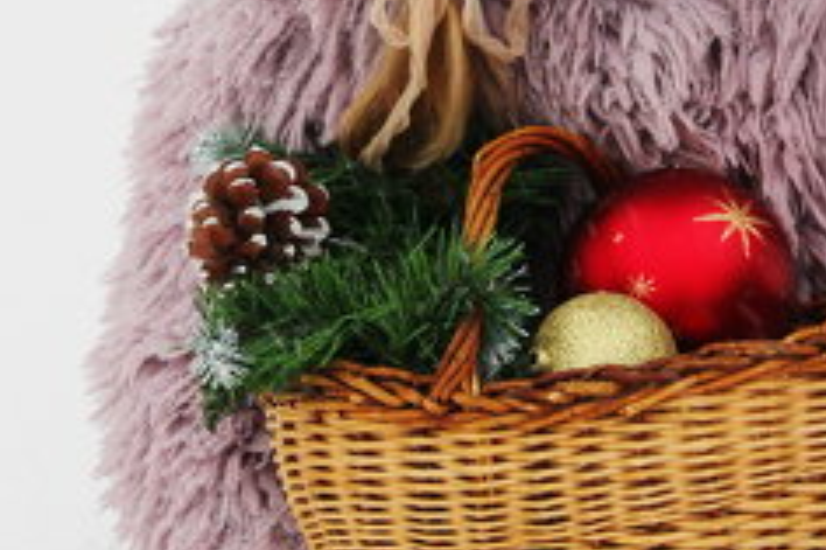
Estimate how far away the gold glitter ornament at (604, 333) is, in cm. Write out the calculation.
Edges: (533, 348), (674, 337)
Real size ≈ 7.5 cm
Size in the image = sqrt((674 - 533)^2 + (348 - 337)^2) = 141 px
Focal length ≈ 2530 px
Distance = focal length * real size / size in the image = 2530 * 7.5 / 141 = 134.6 cm
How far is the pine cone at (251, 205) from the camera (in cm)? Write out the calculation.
Edges: (188, 214), (329, 213)
Real size ≈ 7.6 cm
Size in the image = sqrt((329 - 188)^2 + (214 - 213)^2) = 141 px
Distance = focal length * real size / size in the image = 2530 * 7.6 / 141 = 136.4 cm
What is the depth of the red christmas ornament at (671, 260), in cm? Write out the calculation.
Edges: (572, 264), (795, 264)
Real size ≈ 12.2 cm
Size in the image = 795 - 572 = 223 px
Distance = focal length * real size / size in the image = 2530 * 12.2 / 223 = 138.4 cm
